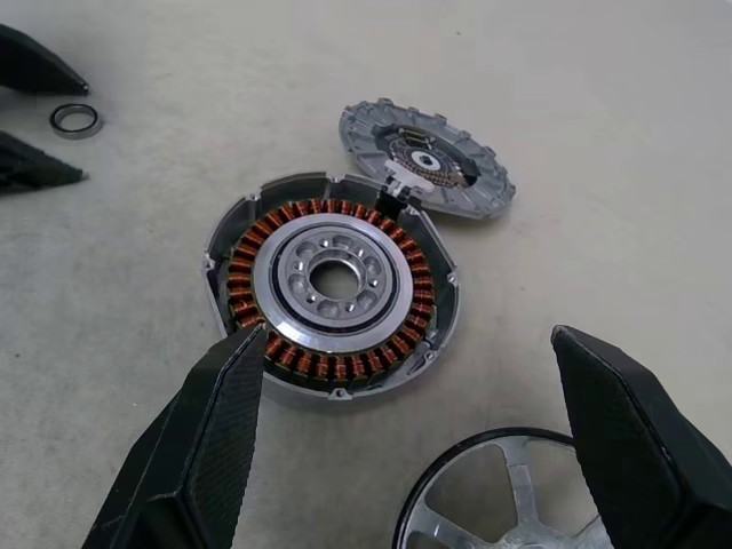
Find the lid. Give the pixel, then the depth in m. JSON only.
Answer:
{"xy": [426, 156], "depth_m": 0.195}

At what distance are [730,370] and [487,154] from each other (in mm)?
133

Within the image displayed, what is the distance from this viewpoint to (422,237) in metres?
0.158

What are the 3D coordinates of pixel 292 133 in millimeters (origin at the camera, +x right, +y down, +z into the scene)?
(-31, -66, 210)

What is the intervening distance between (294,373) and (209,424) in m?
0.058

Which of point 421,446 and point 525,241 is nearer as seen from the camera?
point 421,446

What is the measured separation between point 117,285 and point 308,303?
0.208 feet

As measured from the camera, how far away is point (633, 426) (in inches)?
2.81

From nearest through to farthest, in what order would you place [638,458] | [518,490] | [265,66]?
[638,458]
[518,490]
[265,66]

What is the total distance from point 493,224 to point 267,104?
0.122 metres

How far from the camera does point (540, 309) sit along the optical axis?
17.6 centimetres

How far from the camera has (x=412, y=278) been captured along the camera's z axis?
0.492ft

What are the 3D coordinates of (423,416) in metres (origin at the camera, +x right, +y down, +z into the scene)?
(0.021, 0.045, 0.144)

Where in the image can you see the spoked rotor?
(503,498)

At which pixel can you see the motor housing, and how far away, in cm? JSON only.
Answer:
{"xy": [333, 287], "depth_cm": 14.8}

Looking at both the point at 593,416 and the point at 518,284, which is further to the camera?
the point at 518,284

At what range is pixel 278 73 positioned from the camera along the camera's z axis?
234mm

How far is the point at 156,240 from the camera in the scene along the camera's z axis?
0.156m

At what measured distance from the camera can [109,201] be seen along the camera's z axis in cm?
16.1

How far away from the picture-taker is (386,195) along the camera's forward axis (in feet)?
0.525
